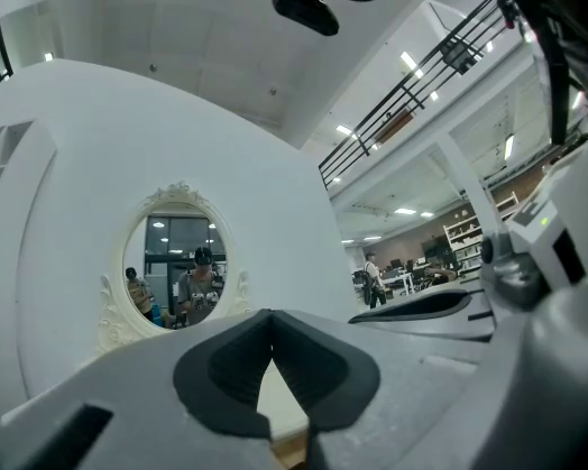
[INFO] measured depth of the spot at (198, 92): 9.6 ft
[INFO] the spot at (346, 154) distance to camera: 11.8 ft
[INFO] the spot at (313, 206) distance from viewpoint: 3.8 ft
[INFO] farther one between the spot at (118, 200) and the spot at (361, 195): the spot at (361, 195)
